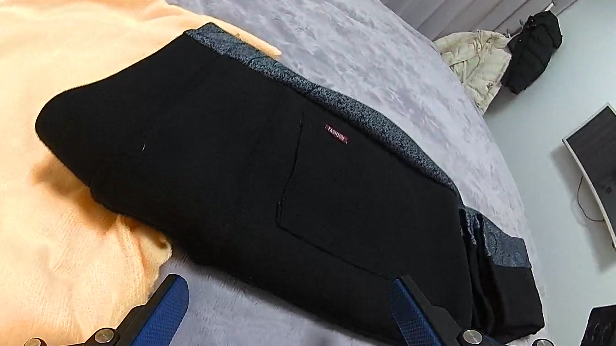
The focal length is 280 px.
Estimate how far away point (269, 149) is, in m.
0.168
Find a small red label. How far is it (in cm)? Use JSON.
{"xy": [337, 135], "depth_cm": 21.5}
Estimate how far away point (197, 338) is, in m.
0.108
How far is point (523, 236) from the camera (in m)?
0.518
